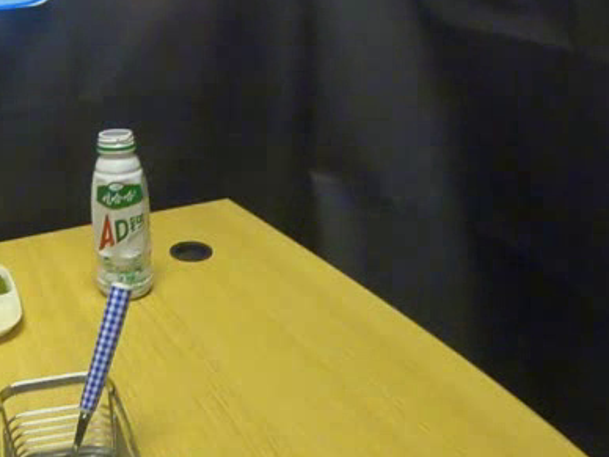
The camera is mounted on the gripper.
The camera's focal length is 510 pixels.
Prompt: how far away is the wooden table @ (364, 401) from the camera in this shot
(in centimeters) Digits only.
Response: 40.3

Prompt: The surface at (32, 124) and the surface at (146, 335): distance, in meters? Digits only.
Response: 0.397

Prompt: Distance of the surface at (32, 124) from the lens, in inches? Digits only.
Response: 24.5

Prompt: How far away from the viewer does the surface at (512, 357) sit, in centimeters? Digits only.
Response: 84.8

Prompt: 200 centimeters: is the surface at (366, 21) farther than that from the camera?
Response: no

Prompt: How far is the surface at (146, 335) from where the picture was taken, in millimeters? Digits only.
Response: 455

